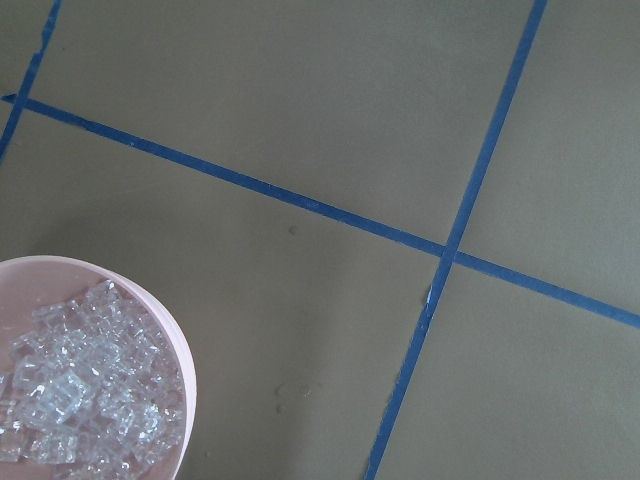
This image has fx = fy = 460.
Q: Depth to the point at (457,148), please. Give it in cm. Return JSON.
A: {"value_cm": 38.9}
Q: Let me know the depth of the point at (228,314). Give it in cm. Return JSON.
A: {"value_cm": 39.5}
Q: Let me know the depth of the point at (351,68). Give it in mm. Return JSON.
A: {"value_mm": 398}
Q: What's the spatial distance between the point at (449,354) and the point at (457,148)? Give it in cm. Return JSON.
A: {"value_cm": 17.2}
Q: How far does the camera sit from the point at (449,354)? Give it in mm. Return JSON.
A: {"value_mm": 382}
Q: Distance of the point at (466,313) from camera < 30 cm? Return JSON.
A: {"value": false}
